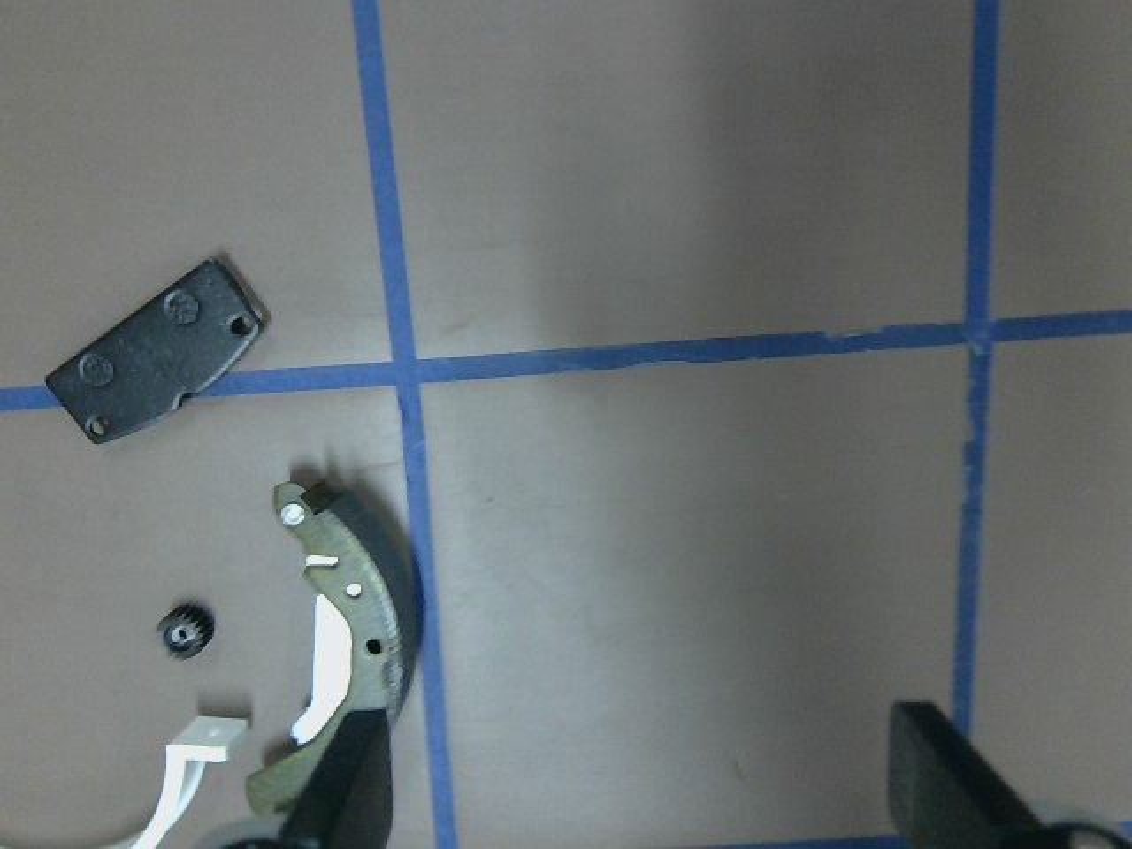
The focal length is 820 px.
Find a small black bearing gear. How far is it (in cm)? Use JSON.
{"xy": [186, 628], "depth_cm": 36.7}
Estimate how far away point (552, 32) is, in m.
0.33
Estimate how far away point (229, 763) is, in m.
0.39
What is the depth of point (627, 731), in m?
0.39
